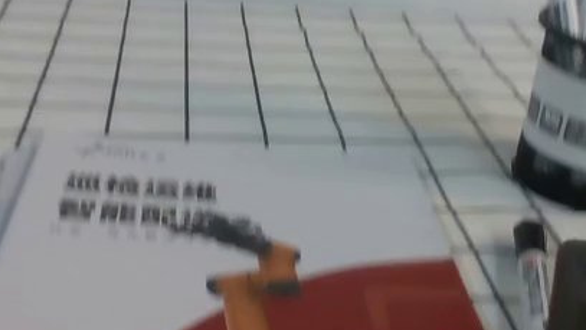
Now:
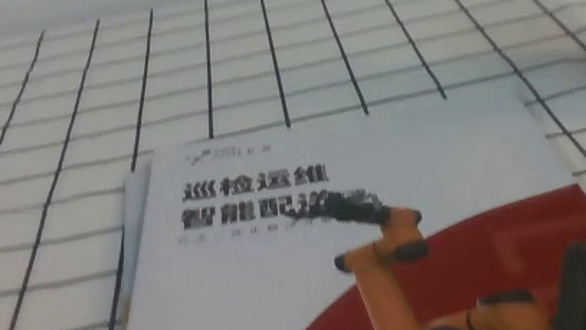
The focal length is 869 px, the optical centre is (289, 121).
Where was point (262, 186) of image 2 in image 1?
[149, 193]
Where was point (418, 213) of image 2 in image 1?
[297, 253]
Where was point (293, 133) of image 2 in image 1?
[190, 148]
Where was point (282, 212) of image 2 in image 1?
[164, 223]
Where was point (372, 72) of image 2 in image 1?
[280, 108]
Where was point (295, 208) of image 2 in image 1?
[178, 222]
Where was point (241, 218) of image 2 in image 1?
[120, 219]
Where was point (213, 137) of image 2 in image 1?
[109, 134]
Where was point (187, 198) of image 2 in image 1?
[69, 187]
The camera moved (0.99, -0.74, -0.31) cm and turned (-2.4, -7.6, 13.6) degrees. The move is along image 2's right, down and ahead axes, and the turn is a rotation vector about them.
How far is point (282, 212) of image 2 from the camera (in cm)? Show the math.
Match in image 1: (164, 223)
Lens distortion: small
Corrected for the turn = (164, 223) rotated by (2.4, 7.6, -13.6) degrees = (302, 198)
Parallax in x = 302 - 282 = 20 px
Pixels from centre = 302 - 289 = 13 px
Depth = (focal length × move right - pixels from centre × move ahead) / parallax = (869 × 0.99 - 13 × (-0.31)) / 20 = (860.31 - (-4.03)) / 20 = 864.34 / 20 = 43.2 cm
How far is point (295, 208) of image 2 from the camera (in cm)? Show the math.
Match in image 1: (178, 222)
Lens distortion: small
Corrected for the turn = (178, 222) rotated by (2.4, 7.6, -13.6) degrees = (315, 194)
Parallax in x = 315 - 295 = 20 px
Pixels from centre = 315 - 289 = 26 px
Depth = (focal length × move right - pixels from centre × move ahead) / parallax = (869 × 0.99 - 26 × (-0.31)) / 20 = (860.31 - (-8.06)) / 20 = 868.37 / 20 = 43.4 cm
